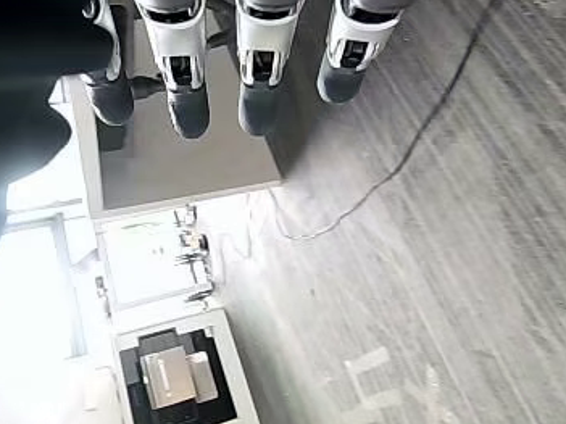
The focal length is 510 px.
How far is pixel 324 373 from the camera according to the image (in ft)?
5.739

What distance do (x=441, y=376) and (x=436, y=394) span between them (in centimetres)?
5.5

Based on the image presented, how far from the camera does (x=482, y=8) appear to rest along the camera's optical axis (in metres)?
0.870

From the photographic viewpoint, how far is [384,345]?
4.501ft

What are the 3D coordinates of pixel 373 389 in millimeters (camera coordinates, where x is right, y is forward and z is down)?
(242, 1462, 488)

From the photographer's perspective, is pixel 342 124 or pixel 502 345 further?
pixel 342 124

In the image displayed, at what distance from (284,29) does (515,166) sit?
829mm

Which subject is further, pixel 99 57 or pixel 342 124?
pixel 342 124

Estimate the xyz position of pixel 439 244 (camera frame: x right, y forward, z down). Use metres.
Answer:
(0.312, 1.088, 0.065)

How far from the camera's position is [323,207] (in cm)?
152.3

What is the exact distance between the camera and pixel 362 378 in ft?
4.954

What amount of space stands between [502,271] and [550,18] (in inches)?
16.51

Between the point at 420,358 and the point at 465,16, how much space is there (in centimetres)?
74.9

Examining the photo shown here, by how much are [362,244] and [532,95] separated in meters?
0.626

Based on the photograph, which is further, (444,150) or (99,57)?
(444,150)

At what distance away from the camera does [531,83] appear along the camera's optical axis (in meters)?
0.823

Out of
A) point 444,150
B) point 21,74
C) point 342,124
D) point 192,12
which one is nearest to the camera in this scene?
point 21,74

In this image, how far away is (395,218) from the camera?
121.3cm

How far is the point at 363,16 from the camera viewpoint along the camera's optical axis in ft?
0.452

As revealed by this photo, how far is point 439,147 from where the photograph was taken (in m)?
1.028

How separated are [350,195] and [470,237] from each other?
41.3 cm

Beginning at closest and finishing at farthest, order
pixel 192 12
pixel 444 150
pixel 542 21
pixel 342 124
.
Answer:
1. pixel 192 12
2. pixel 542 21
3. pixel 444 150
4. pixel 342 124

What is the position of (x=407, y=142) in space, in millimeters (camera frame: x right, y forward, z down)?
(259, 1116, -147)
